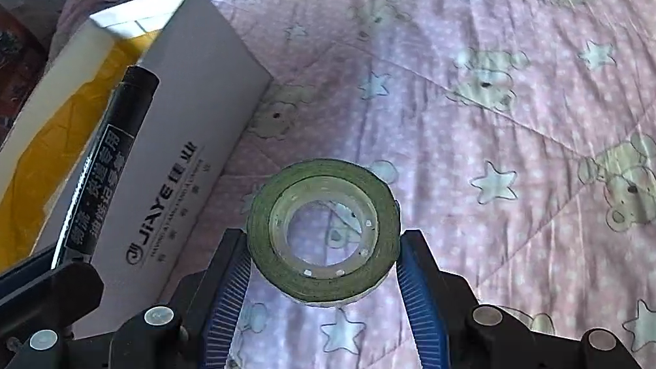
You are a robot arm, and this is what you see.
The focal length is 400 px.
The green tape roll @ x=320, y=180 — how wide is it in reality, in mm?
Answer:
roughly 48 millimeters
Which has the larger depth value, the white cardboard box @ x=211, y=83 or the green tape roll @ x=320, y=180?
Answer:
the white cardboard box
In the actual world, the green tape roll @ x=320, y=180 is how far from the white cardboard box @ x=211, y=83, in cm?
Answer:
roughly 21.3 centimeters
